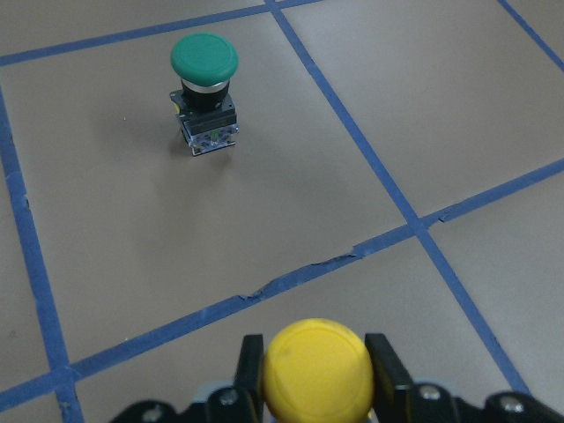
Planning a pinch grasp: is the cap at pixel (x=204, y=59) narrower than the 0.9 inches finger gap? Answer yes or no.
No.
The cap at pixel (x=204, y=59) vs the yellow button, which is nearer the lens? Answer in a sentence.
The nearer to the camera, of the cap at pixel (x=204, y=59) and the yellow button, is the yellow button.
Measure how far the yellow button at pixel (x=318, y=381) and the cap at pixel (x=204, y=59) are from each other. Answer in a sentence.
Going straight from the yellow button at pixel (x=318, y=381) to the cap at pixel (x=204, y=59) covers 7.2 inches.
